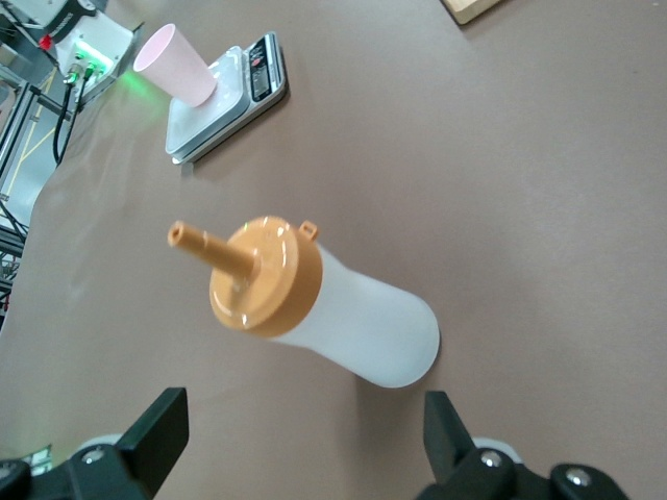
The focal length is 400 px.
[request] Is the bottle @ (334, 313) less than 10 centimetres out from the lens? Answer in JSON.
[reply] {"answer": false}
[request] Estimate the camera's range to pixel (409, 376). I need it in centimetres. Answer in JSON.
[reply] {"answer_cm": 27}
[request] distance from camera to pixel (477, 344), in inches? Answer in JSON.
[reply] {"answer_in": 11}
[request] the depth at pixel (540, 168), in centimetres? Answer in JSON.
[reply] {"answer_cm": 29}
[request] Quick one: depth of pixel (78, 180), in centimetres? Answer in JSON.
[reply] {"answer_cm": 81}
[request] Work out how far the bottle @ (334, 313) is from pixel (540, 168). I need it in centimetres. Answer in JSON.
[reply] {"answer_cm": 20}
